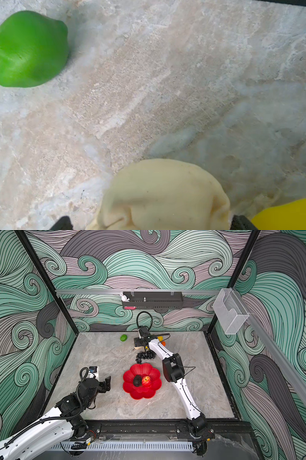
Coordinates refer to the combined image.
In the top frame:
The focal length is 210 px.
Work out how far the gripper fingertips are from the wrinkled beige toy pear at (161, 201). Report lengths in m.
0.013

